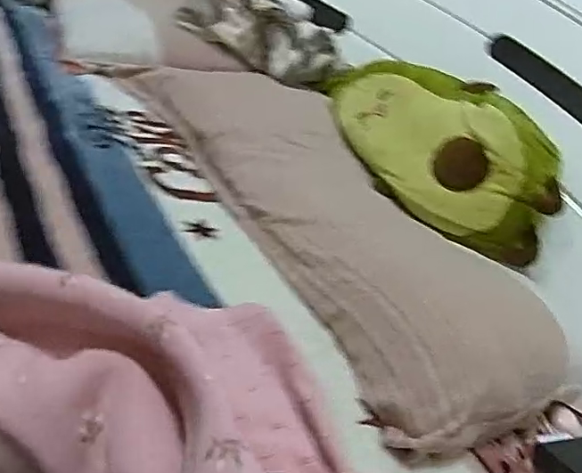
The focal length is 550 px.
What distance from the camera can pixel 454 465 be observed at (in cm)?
41.1

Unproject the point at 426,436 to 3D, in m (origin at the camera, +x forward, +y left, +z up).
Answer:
(0.377, -0.104, -0.143)

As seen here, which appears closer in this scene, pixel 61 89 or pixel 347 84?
pixel 61 89

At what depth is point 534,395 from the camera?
49.4 centimetres

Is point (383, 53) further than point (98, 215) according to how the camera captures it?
Yes

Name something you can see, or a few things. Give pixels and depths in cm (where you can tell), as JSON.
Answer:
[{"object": "white headboard", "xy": [525, 15], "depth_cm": 87.0}, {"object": "beige pillow", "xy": [373, 282], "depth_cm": 48.2}, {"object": "pink garment", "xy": [124, 389]}]

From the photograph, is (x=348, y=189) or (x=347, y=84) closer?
(x=348, y=189)

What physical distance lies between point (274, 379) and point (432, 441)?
5.27 inches

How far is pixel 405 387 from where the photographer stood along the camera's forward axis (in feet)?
1.340

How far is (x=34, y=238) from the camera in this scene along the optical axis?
352mm

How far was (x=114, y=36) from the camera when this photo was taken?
79.2 cm

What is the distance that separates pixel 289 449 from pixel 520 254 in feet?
1.760

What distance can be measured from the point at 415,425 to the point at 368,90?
1.857 ft

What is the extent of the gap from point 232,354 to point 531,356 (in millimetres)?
317

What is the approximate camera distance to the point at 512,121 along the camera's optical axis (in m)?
0.717

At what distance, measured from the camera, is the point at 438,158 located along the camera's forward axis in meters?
0.735

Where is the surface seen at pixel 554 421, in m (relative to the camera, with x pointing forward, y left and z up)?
(0.625, -0.351, -0.219)

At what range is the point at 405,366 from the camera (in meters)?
0.421
